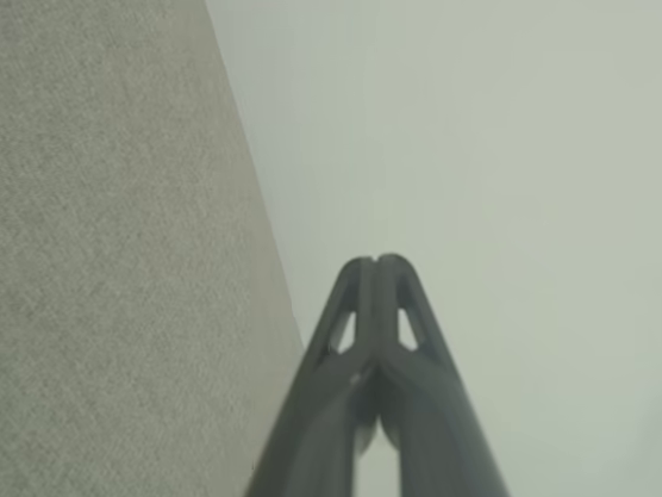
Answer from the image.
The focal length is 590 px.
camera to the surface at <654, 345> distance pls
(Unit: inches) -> The depth is 31.7 in.
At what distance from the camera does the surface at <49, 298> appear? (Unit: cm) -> Roughly 22.0 cm.
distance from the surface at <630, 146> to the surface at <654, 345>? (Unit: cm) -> Just about 33.6 cm.
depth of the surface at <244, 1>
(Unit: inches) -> The camera is 23.5 in from the surface at <244, 1>.
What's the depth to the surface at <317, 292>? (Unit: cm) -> Somewhere near 80.2 cm.
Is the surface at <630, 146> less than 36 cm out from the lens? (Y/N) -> N
